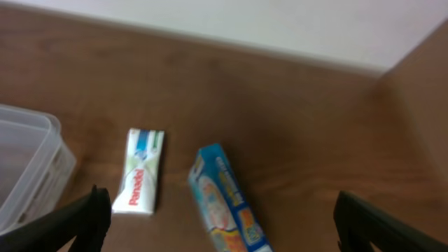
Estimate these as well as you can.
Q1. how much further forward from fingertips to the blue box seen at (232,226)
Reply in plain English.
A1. The gripper's remaining advance to be level with the blue box is 0.104 m.

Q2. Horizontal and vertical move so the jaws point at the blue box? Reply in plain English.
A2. To face the blue box head-on, the hand should translate 0.011 m to the right and 0.129 m down.

